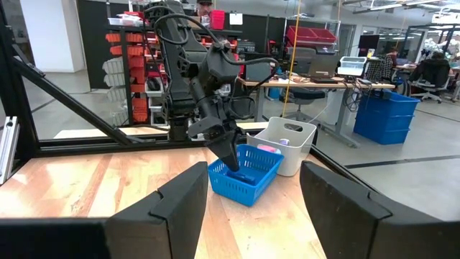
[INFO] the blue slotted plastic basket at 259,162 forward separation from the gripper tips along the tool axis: 15.4 in
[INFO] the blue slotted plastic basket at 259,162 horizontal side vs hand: Right
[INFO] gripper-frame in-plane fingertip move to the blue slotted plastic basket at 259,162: Right: 2.2 in; down: 8.2 in
